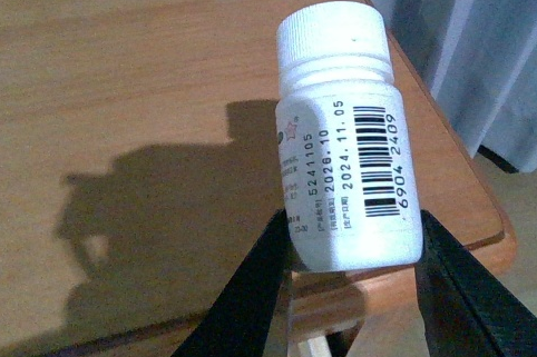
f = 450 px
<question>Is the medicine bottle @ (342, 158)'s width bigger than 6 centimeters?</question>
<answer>no</answer>
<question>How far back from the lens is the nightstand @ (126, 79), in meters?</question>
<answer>about 0.212 meters</answer>
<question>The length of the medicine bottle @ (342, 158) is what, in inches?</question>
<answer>about 2.2 inches</answer>
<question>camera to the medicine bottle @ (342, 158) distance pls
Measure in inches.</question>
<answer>about 3.4 inches</answer>
